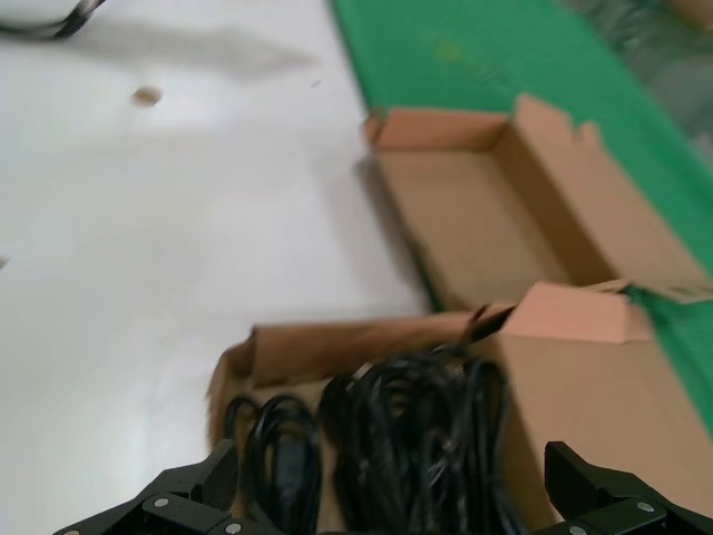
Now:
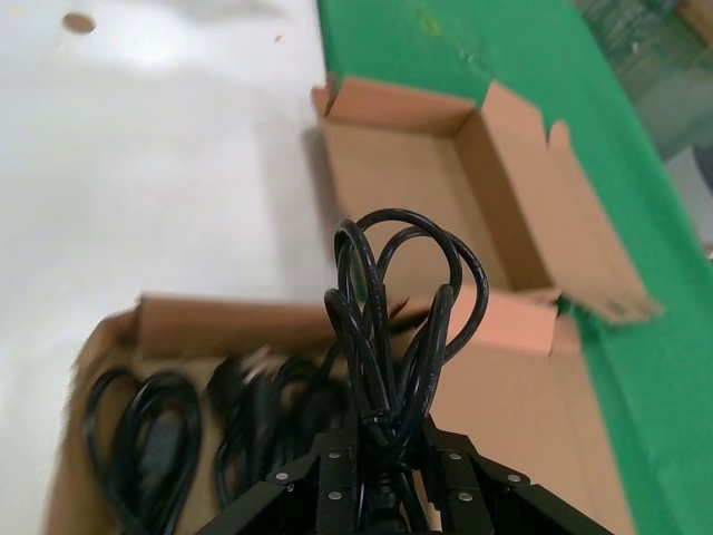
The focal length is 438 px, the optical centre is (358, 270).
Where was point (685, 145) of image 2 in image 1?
[704, 124]
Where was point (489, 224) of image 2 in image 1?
[541, 226]
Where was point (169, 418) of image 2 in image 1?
[290, 439]
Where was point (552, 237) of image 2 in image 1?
[605, 231]
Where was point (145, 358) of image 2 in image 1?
[257, 385]
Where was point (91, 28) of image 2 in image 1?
[158, 99]
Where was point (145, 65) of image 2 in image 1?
[207, 123]
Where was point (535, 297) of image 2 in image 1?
[601, 289]
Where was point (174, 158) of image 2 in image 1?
[247, 203]
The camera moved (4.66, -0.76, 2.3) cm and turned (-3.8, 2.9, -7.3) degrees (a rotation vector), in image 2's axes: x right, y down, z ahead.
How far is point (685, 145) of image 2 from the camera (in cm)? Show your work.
Match in image 1: (704, 124)
Lens distortion: small
Corrected for the turn = (704, 124) rotated by (3.8, -2.9, 7.3) degrees = (693, 141)
Disparity in x = 693 - 685 = 8 px, too small to triangulate
Depth ≈ 269.4 cm
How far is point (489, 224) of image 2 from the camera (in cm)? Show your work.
Match in image 1: (541, 226)
Lens distortion: small
Corrected for the turn = (541, 226) rotated by (3.8, -2.9, 7.3) degrees = (523, 220)
Disparity in x = 523 - 489 = 34 px
Pixels from centre = 523 - 358 = 165 px
Depth = (focal length · move right - pixels from centre · move ahead) / disparity = (438 · 4.66 - 165 · 2.3) / 34 = (2041.08 - 379.5) / 34 = 1661.58 / 34 = 48.9 cm
